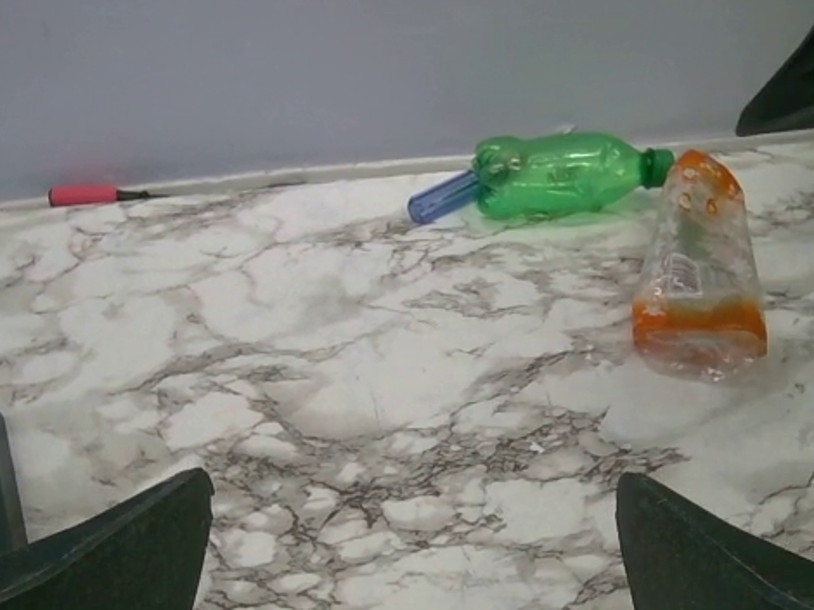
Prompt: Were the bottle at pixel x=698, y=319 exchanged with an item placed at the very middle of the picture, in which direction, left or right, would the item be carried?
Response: right

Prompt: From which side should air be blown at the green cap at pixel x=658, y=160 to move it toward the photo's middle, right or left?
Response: right

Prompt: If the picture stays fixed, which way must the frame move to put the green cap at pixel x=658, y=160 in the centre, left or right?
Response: right

